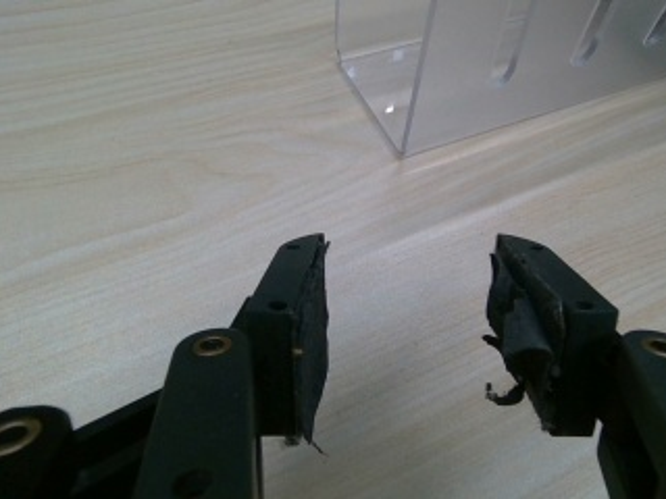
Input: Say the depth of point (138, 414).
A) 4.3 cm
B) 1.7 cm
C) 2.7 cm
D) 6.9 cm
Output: D
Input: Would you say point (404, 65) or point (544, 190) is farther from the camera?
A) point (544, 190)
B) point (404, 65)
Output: B
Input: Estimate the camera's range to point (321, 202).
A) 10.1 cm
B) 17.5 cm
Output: B
